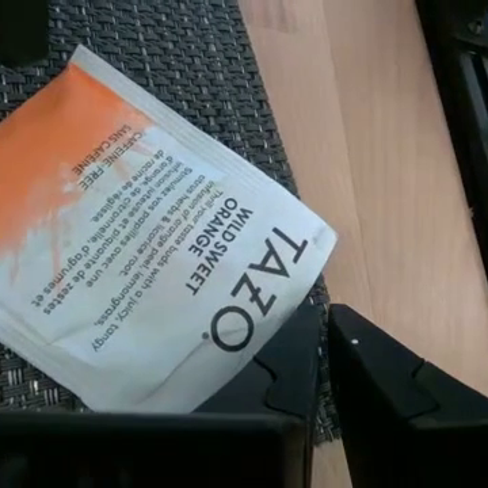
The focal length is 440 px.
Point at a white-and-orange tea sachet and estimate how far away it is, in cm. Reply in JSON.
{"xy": [100, 232], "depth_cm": 9.5}
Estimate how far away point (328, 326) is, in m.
0.094
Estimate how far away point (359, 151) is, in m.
0.134
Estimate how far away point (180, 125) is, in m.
0.112
